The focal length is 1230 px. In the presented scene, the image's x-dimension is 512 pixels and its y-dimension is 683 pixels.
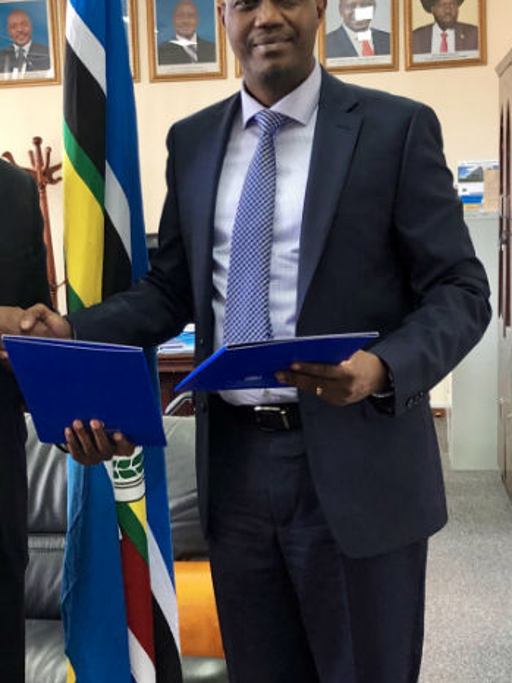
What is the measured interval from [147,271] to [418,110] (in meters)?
0.59

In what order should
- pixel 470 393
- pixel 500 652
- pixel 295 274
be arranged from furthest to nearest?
pixel 470 393, pixel 500 652, pixel 295 274

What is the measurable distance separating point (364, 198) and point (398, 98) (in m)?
0.19

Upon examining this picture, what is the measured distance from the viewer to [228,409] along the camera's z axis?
1.96 meters

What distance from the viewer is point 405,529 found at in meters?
1.90

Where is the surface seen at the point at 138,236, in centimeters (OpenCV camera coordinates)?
(-22, -20, 229)

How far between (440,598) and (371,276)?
2686 mm

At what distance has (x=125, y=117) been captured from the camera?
2247 millimetres

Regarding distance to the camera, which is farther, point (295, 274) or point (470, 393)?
point (470, 393)

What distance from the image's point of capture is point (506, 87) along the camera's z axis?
557 cm

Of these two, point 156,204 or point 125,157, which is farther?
point 156,204

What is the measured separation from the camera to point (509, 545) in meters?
5.01

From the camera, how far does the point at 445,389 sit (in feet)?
26.5

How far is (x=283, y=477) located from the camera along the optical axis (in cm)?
191

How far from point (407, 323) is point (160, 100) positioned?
645 cm

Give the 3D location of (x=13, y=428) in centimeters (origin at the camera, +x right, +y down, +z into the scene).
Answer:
(-42, 15, 211)

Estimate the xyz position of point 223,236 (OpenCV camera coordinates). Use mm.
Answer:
(-52, -168, 1977)

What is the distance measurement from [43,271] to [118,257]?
0.14 m

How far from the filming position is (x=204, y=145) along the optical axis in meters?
2.03

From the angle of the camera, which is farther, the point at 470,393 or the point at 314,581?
the point at 470,393

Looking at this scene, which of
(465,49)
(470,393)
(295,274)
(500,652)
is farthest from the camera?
(465,49)

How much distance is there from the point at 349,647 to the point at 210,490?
33 centimetres

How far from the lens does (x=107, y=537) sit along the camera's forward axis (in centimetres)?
218
